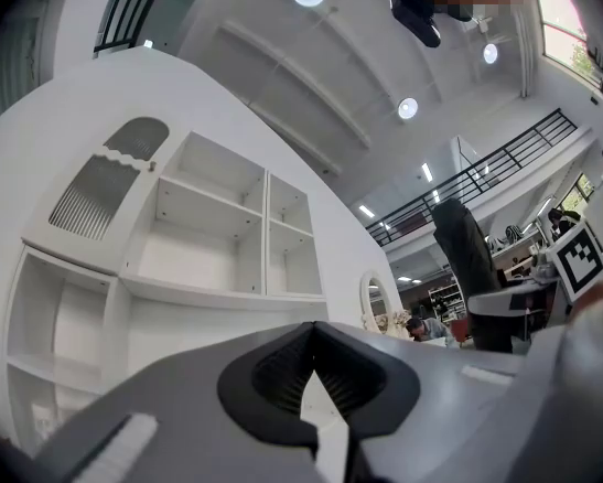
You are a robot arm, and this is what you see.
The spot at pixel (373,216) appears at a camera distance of 612 centimetres.
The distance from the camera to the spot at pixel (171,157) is 46 centimetres.
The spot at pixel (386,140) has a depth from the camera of 472 centimetres.
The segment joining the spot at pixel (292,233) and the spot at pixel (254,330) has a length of 46 centimetres.
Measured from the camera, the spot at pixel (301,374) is 9 centimetres away.
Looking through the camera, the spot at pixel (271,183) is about 86 centimetres away.
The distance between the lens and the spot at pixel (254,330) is 66 centimetres.
